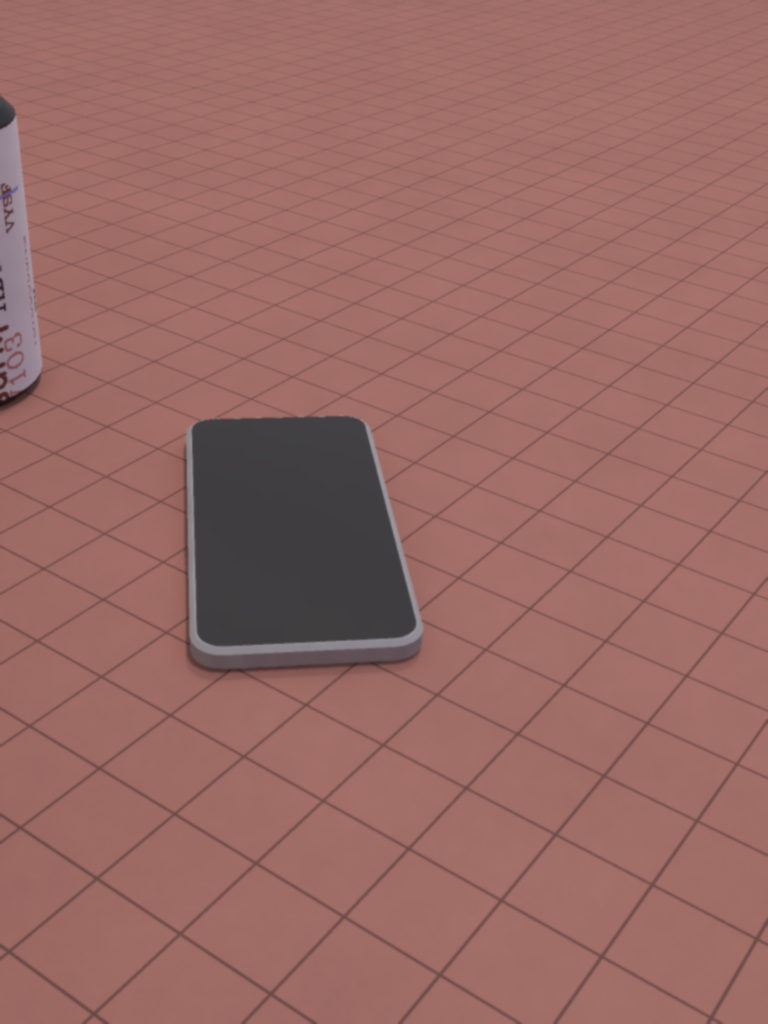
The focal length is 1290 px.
the phone seen at (293, 546) distance to camera (millimetres)	413
the point at (223, 592) observed depth (millimetres)	390
distance from camera to the point at (107, 559) (millimetres)	417
farther from camera (the point at (649, 968) vs the point at (739, 735))	point at (739, 735)
the point at (354, 425) distance to camera (millimetres)	484
camera range to the point at (7, 168) (millimetres)	463
